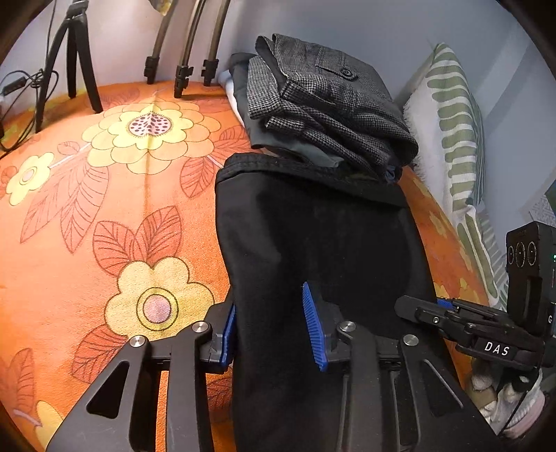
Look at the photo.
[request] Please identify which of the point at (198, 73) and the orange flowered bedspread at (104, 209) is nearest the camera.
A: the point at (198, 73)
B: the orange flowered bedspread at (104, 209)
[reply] B: the orange flowered bedspread at (104, 209)
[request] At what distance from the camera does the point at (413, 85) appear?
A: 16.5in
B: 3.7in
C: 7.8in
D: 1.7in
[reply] A: 16.5in
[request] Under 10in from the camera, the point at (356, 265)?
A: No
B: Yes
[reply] B: Yes
